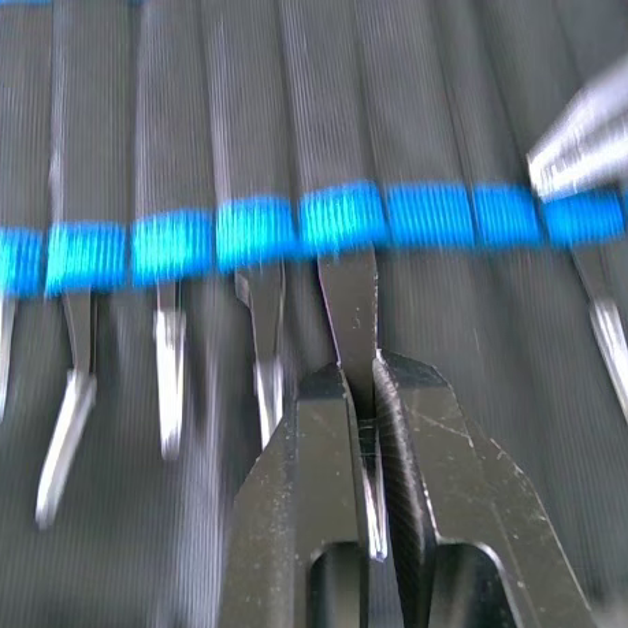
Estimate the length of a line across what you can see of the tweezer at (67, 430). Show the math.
Physical size ≈ 4.3 cm
Opposite edges: (58, 506), (86, 292)
Size in pixels = √((86 − 58)² + (506 − 292)²) = 216 px
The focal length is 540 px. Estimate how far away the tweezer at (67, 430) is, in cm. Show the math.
Depth = focal length × physical size ÷ size in pixels = 540 × 4.3 ÷ 216 = 10.8 cm
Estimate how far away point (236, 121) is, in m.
0.12
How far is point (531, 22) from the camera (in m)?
0.14
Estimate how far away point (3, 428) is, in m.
0.11
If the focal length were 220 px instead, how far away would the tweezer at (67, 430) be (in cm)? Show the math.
Depth = focal length × physical size ÷ size in pixels = 220 × 4.3 ÷ 216 = 4.4 cm
